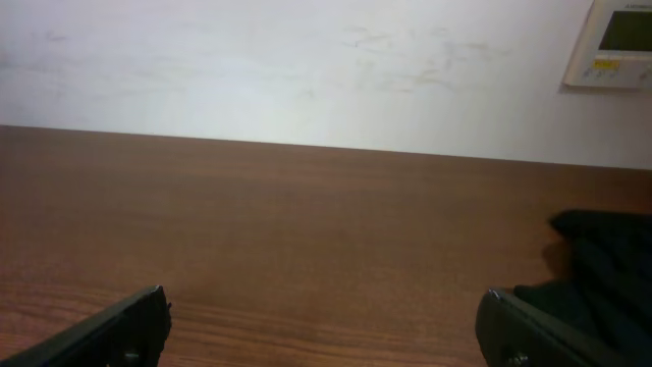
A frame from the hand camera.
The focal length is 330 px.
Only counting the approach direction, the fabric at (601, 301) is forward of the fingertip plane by 6.1 inches.
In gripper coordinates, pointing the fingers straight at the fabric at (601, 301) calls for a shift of 9.9 inches to the right and 5.9 inches down.
